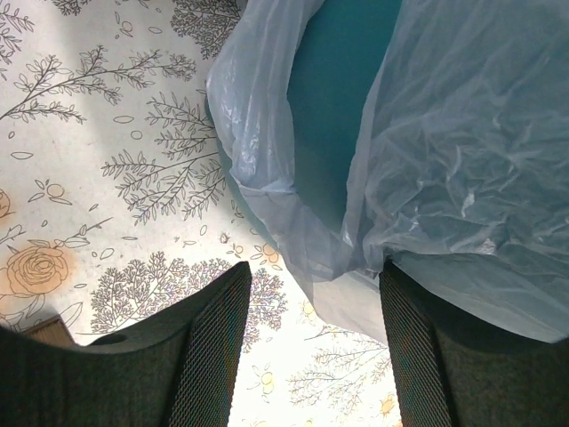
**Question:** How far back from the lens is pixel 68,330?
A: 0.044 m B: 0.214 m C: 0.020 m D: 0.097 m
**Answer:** B

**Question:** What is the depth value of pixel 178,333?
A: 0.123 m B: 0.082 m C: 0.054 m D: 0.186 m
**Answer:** B

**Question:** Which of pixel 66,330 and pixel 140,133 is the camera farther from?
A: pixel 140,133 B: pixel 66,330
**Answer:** A

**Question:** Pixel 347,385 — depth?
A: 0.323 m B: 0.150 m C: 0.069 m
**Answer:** A

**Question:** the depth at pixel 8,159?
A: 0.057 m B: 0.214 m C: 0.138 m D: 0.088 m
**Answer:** B

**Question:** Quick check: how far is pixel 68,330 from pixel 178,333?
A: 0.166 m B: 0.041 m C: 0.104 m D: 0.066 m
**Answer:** A

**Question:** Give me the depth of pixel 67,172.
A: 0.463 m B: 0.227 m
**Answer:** B

